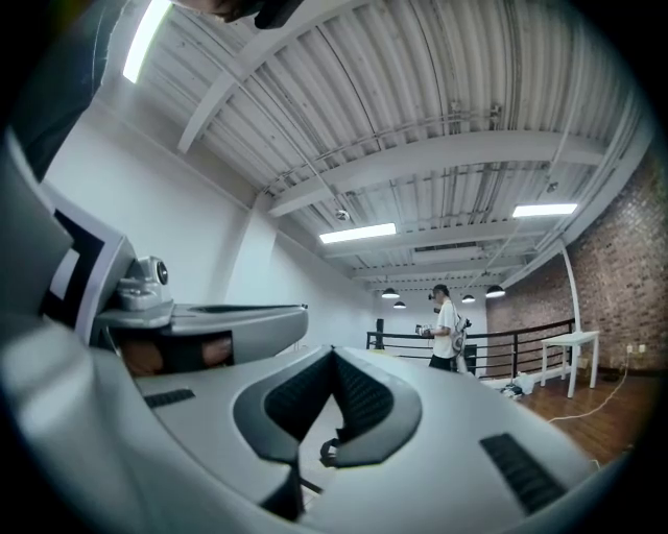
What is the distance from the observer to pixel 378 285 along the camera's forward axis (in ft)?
19.137

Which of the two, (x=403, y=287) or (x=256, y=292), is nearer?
(x=256, y=292)

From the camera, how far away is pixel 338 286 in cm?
459.2

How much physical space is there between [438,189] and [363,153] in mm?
1258

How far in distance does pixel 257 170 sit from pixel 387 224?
2094mm

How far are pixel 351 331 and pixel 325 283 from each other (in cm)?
211.6

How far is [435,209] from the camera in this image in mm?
2355

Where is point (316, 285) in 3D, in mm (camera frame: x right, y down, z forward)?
(-400, 500, 3758)

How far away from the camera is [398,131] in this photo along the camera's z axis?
1314 millimetres

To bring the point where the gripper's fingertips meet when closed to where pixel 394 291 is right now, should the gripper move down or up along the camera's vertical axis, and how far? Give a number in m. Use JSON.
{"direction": "down", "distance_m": 0.720}

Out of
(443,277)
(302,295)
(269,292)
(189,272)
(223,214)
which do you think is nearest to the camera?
(189,272)

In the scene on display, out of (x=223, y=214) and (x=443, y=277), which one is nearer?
(x=223, y=214)

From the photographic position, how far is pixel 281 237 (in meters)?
2.973

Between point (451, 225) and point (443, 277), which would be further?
point (443, 277)

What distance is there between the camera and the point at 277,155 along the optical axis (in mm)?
1802

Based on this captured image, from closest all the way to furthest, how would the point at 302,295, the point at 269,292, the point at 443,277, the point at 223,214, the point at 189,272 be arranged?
the point at 189,272 → the point at 223,214 → the point at 269,292 → the point at 302,295 → the point at 443,277

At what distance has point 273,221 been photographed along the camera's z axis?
2527 millimetres

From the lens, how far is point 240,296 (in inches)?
76.60

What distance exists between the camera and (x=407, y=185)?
6.586 feet

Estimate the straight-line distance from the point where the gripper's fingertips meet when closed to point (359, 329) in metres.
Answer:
5.893

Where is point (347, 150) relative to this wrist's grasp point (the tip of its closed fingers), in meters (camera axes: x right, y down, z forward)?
(0.177, -1.461, 1.570)

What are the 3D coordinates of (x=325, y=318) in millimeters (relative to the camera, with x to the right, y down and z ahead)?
(-210, 1397, 3913)

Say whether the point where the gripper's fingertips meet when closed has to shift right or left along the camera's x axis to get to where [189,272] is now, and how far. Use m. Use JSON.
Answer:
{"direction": "left", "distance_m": 1.838}

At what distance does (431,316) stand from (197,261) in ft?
20.772

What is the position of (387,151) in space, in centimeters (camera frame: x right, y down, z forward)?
(63.3, -131.6, 153.3)

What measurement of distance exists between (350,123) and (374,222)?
187.4 cm

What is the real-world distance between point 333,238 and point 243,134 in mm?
1957
